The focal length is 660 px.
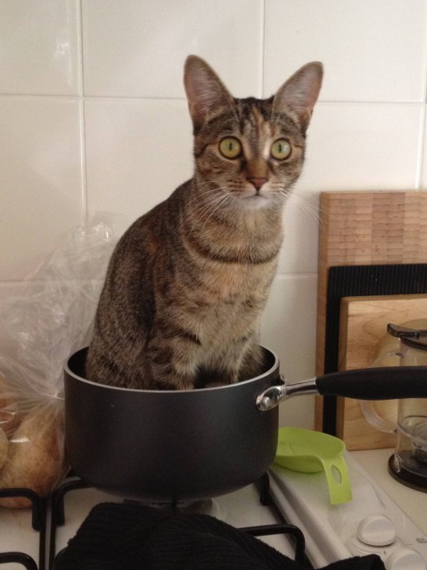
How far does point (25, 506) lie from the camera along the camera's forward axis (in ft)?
2.72

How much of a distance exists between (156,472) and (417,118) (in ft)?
2.22

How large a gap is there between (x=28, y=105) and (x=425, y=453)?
73cm

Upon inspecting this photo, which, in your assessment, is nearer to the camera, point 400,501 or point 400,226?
point 400,501

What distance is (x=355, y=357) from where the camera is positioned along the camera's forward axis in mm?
992

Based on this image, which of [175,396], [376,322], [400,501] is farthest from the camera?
[376,322]

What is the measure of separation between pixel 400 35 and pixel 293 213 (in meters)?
0.31

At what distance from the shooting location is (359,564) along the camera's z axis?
23.5 inches

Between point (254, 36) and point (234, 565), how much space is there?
0.73m

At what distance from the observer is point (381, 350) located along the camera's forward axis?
97cm

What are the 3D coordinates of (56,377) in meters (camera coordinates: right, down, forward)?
(-0.22, 0.13, 0.91)

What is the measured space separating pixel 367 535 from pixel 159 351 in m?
0.33

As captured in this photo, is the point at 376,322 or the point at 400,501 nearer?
the point at 400,501

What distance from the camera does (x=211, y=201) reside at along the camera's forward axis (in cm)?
85

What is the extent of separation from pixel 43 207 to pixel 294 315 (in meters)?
0.42

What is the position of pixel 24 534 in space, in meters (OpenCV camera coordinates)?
(-0.23, 0.30, 0.79)

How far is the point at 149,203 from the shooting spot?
98 centimetres

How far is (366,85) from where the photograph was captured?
39.3 inches

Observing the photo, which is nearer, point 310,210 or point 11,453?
point 11,453

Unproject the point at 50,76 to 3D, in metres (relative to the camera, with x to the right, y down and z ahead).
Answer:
(-0.23, -0.29, 0.92)

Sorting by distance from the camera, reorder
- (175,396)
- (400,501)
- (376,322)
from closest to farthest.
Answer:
1. (175,396)
2. (400,501)
3. (376,322)

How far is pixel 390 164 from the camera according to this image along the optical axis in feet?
3.37

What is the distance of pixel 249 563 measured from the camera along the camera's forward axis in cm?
54
